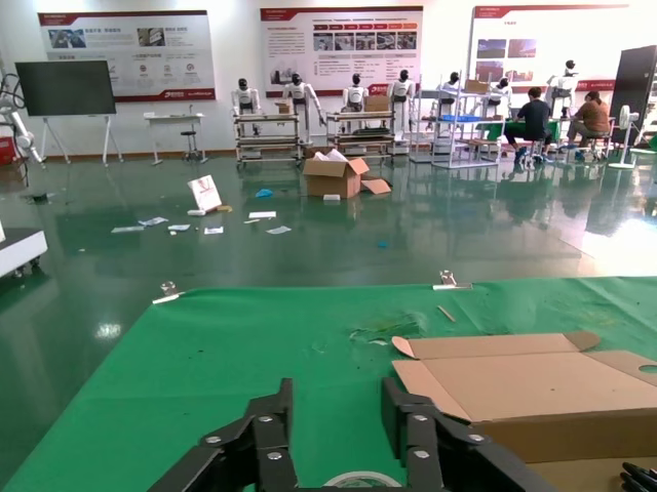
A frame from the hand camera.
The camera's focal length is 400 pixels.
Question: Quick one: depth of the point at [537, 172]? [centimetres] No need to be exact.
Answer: Approx. 510 cm

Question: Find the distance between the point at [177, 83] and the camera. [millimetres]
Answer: Approx. 5551 mm

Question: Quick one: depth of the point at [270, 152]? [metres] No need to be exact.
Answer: Approx. 5.71 m

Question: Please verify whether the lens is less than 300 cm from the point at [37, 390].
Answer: Yes

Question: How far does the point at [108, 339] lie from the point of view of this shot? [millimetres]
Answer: Approx. 1808 mm

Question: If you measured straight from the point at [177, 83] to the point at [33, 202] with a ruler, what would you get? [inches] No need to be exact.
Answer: Approx. 98 in

